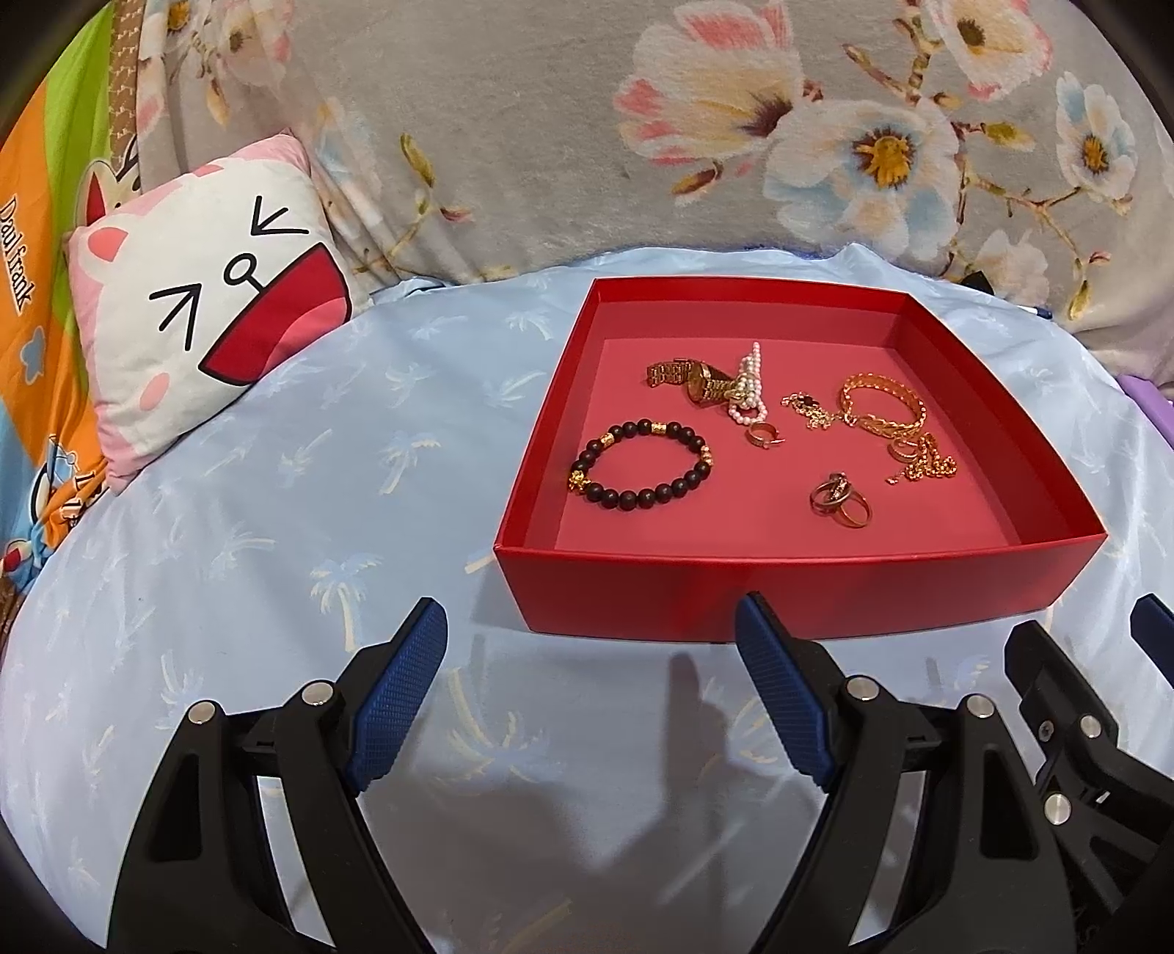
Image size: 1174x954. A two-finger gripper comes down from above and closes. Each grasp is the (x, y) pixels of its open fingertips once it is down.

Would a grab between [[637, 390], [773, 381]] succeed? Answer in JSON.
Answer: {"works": true}

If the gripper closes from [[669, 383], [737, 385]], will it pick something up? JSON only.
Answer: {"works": false, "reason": "too_narrow"}

